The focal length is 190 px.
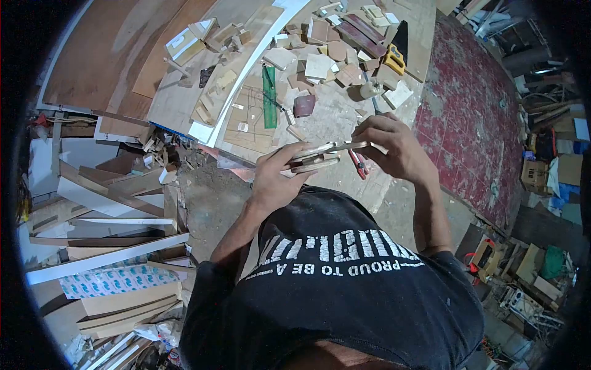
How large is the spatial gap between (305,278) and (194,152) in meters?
1.521

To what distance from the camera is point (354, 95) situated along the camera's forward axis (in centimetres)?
66.0

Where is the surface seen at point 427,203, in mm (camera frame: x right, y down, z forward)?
(213, 20, 282)

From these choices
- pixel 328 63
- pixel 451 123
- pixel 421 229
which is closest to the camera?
pixel 421 229

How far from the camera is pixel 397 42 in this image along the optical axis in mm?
580

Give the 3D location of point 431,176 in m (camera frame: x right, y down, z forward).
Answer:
(0.203, -0.024, 0.257)

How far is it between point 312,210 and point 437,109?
5.398 ft

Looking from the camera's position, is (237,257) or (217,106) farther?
(217,106)

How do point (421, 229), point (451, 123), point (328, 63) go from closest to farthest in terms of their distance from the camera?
point (421, 229) → point (328, 63) → point (451, 123)

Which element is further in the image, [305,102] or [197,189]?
[197,189]

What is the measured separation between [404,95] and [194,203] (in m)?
1.665

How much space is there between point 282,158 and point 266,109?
44.6cm

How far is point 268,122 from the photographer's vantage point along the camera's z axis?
64.9 cm

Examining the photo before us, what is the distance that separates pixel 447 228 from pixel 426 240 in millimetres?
59

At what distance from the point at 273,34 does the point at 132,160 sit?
1.393 meters

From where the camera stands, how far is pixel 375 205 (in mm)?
740

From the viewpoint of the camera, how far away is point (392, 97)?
2.090ft

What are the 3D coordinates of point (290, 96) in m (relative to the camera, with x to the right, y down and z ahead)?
(-0.058, -0.354, 0.642)

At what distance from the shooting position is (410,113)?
681 mm

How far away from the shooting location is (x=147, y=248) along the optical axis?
115.1cm

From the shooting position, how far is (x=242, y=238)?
0.328 m

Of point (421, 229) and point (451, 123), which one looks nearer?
point (421, 229)

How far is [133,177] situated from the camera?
102.3 centimetres
